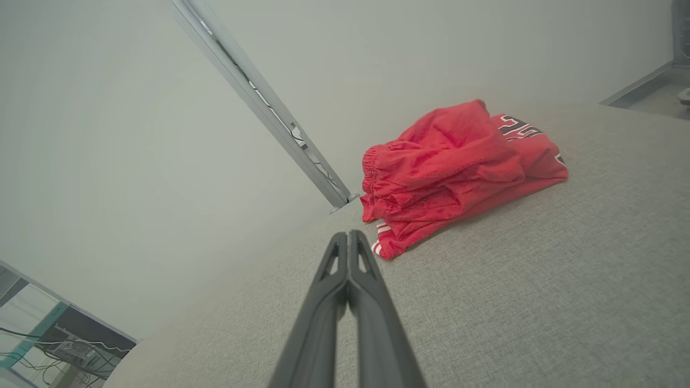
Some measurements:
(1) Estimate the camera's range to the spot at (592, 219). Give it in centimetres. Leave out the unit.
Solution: 19
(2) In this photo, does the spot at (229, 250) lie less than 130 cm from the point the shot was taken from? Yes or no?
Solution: yes
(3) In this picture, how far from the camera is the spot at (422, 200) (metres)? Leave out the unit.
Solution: 0.27
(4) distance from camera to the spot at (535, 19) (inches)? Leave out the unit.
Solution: 24
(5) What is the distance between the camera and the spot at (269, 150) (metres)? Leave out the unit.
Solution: 0.71
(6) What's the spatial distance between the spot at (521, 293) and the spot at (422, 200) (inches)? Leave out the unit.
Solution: 5
